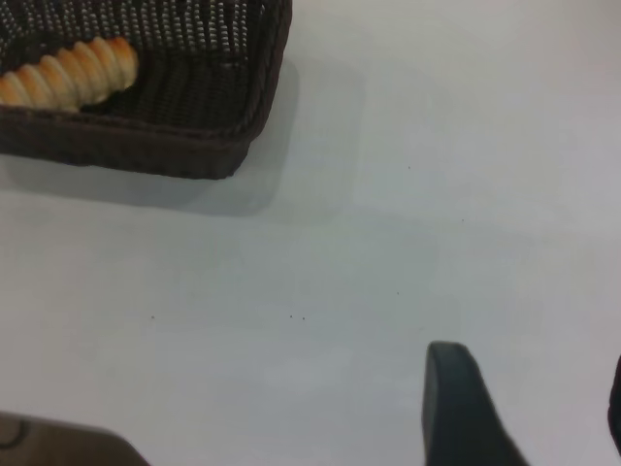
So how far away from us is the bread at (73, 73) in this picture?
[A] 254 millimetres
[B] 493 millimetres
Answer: [B]
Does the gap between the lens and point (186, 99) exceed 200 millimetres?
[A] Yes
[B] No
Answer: [A]
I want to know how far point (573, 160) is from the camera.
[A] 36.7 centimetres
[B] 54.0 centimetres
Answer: [B]
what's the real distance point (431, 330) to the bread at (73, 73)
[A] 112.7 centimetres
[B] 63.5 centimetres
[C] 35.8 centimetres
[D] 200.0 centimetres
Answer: [C]
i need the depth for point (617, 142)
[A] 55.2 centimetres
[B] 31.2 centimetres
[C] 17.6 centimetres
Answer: [A]
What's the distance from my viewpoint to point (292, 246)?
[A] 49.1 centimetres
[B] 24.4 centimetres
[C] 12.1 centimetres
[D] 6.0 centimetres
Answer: [A]
